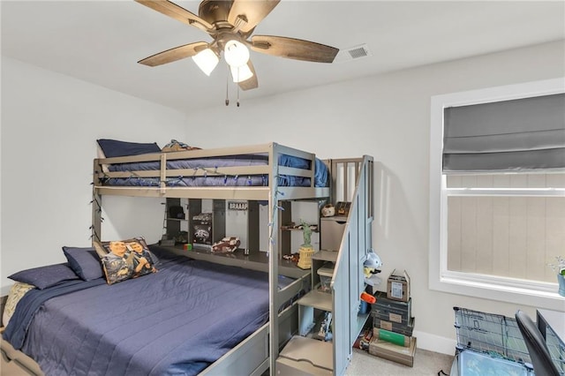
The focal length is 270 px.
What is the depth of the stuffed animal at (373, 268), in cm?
256.8
